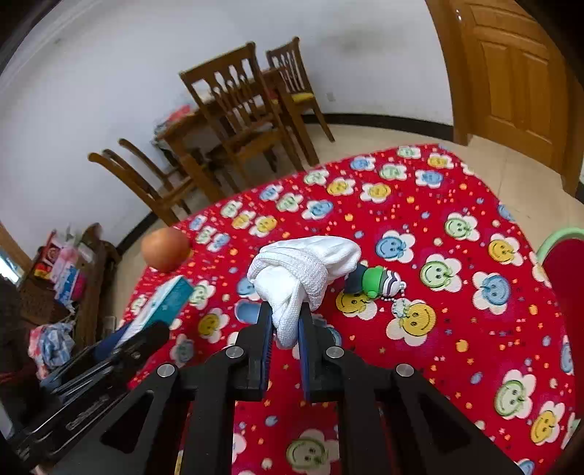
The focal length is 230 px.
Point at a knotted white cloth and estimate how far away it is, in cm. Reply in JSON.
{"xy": [291, 273], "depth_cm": 12.5}
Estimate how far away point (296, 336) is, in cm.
11.1
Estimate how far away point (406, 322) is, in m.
0.141
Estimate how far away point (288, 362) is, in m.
0.160
